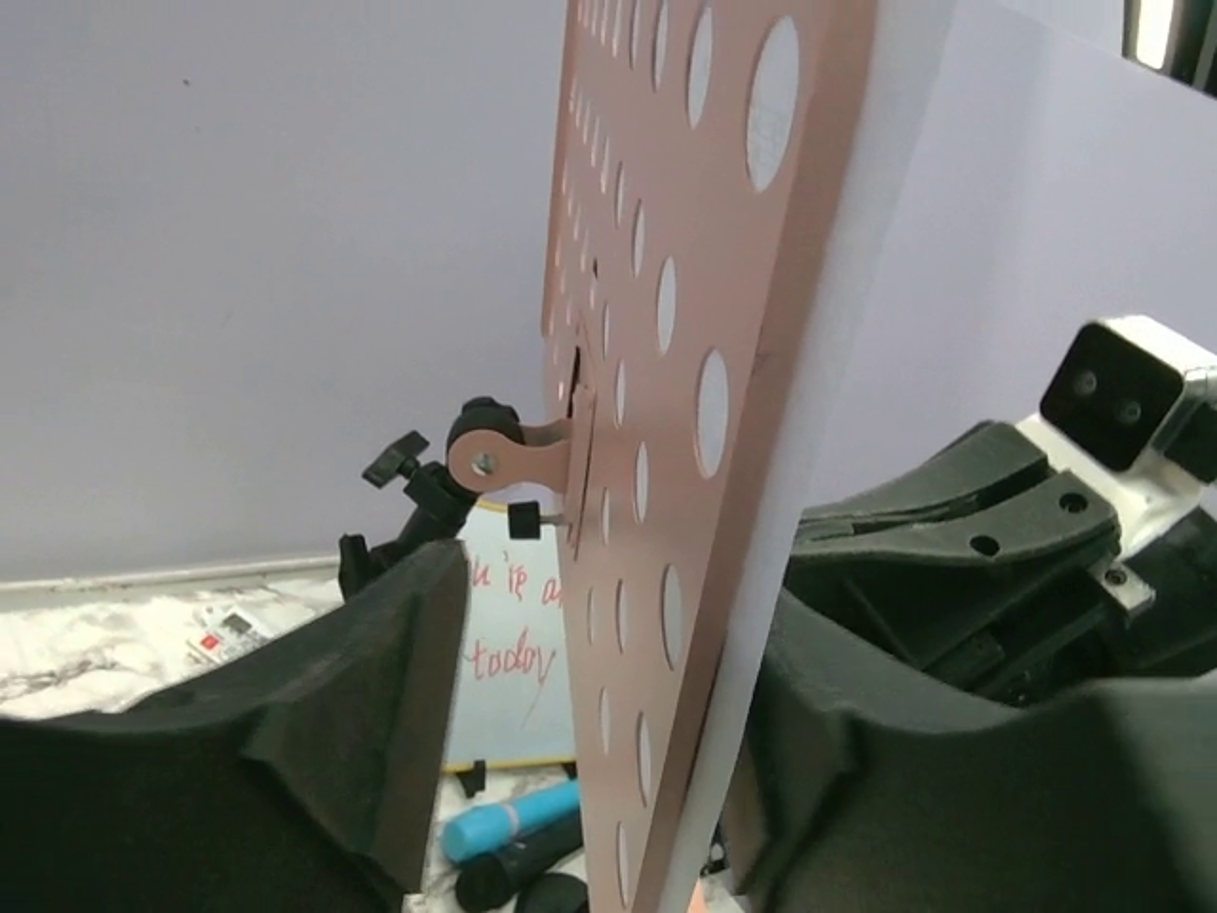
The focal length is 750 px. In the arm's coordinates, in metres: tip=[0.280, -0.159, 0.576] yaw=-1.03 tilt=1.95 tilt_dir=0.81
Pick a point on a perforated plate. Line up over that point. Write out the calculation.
Perforated plate: at (666, 381)
Where the gripper would land: (581, 560)
Gap right in the picture ≈ -0.009 m, ignoring height (the point only appears right of the landing spot because of the viewpoint)
Gap up in the picture ≈ -0.013 m, ignoring height (the point only appears above the landing spot because of the viewpoint)
Picture right, in the arm's axes = (cos(yaw), sin(yaw)) = (cos(-1.03), sin(-1.03)) = (0.515, -0.857)
Picture up, in the arm's axes = (-sin(yaw), cos(yaw)) = (0.857, 0.515)
Move = gap right × picture right + gap up × picture up = -0.009 × (0.515, -0.857) + (-0.013) × (0.857, 0.515) = (-0.016, 0.001) m
Target = tip + move = (0.280, -0.159) + (-0.016, 0.001) = (0.264, -0.158) m
Length of the move = √((-0.016)² + 0.001²) = 0.016 m
Lined up to begin with (within 0.02 m)? 0.016 < 0.02, so yes
